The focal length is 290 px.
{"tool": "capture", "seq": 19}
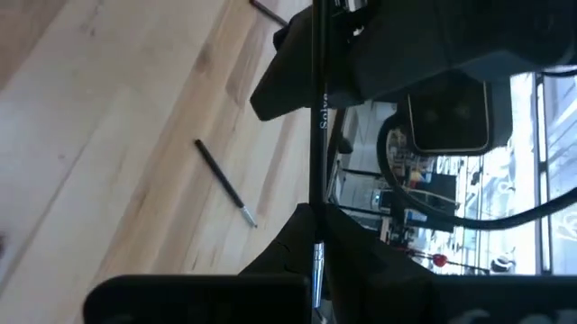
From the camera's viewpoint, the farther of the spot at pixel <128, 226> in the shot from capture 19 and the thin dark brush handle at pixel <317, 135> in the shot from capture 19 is the spot at pixel <128, 226> in the shot from capture 19.
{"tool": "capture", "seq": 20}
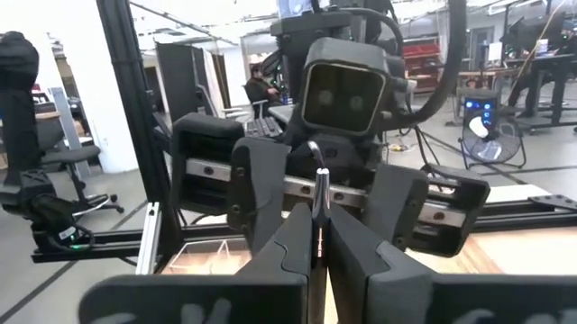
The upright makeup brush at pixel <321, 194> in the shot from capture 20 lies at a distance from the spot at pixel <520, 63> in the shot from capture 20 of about 481.5 cm.
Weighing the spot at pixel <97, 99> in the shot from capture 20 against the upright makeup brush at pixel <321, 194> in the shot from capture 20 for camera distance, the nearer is the upright makeup brush at pixel <321, 194> in the shot from capture 20.
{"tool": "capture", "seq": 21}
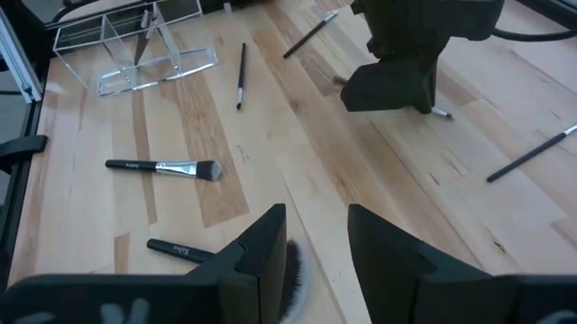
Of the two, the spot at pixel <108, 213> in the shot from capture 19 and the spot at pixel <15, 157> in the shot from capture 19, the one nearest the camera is the spot at pixel <15, 157> in the shot from capture 19.
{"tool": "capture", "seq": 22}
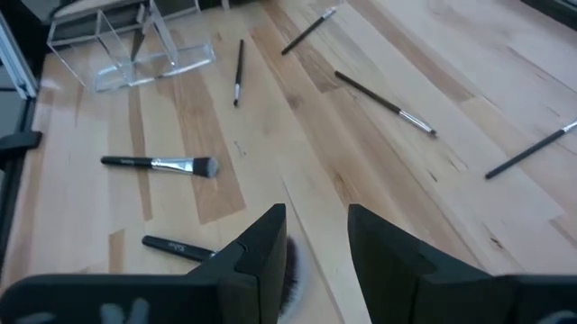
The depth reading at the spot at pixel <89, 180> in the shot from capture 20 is 369.6 cm.
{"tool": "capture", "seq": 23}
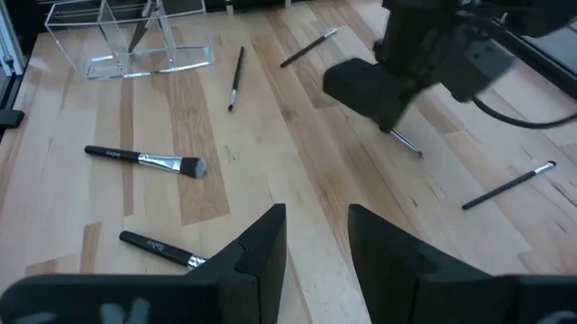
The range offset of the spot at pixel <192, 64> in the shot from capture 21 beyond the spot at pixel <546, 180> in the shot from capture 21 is 15.2 cm.
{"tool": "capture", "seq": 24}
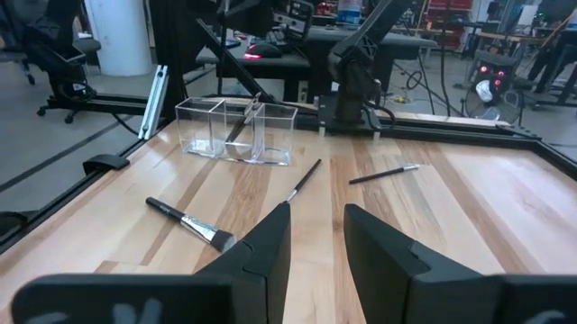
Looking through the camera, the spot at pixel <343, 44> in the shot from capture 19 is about 13.4 cm away.
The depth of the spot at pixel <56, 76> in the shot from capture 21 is 44.8 cm.
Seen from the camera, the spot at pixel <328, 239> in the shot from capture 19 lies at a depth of 8.6 cm.
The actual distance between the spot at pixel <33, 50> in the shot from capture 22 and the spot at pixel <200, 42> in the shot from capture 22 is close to 25.6 cm.
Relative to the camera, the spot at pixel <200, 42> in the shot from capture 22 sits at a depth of 45.0 cm.
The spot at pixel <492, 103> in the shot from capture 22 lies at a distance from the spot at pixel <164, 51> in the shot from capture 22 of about 44.1 cm.
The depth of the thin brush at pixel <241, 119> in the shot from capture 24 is 42.7 cm.
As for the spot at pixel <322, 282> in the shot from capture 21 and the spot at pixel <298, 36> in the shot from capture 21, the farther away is the spot at pixel <298, 36> in the shot from capture 21.
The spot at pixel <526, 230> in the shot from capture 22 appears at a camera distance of 24.9 cm.
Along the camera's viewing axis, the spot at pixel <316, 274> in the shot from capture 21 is 24.7 cm out.
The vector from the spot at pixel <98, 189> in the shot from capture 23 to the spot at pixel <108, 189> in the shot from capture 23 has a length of 1.1 cm.
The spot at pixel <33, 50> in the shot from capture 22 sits 44.6 cm from the camera.
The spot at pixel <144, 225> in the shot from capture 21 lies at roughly 28.8 cm from the camera.
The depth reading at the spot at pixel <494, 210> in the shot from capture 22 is 26.1 cm.
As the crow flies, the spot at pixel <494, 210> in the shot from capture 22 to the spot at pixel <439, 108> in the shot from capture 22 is 13.0 cm.
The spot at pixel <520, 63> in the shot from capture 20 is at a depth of 369.3 cm.
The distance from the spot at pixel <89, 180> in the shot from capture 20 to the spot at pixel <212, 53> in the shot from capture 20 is 239.7 cm.
